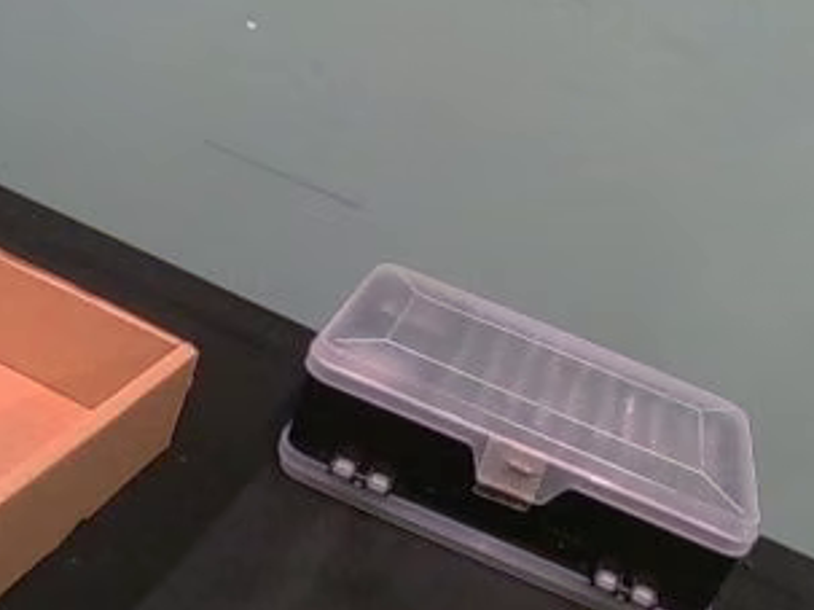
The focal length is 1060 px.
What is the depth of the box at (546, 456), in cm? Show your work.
Actual size ≈ 15.5 cm
Edge pixels: (306, 356), (752, 543)
Size in the image = √((752 - 306)² + (543 - 356)²) = 484 px
Distance = focal length × actual size / size in the image = 1060 × 15.5 / 484 = 33.9 cm
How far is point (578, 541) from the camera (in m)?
0.353
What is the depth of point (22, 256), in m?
0.432
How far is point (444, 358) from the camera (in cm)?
36.4
